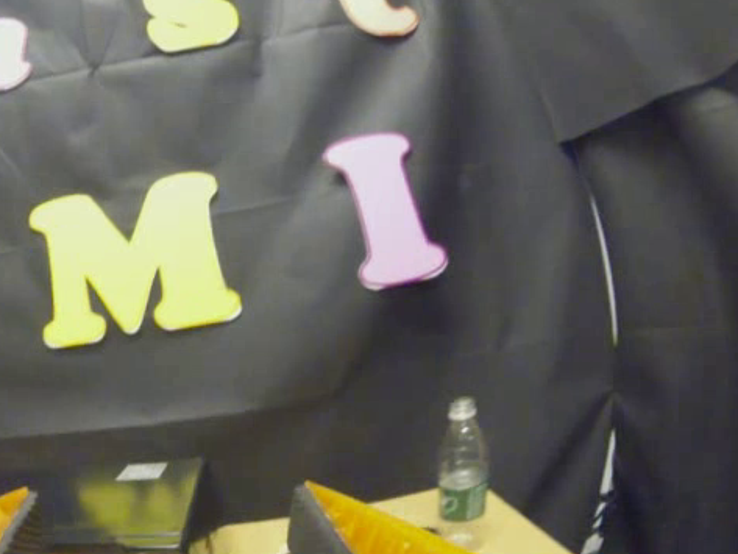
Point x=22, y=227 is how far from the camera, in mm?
Approx. 758mm.
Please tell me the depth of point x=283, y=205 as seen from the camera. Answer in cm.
Approx. 89.7cm.
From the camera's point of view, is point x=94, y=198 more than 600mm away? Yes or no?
Yes.
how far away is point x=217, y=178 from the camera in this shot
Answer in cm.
Approx. 87.9cm.
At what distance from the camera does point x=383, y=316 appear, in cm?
Approx. 89.5cm.
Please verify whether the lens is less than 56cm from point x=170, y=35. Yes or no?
No.
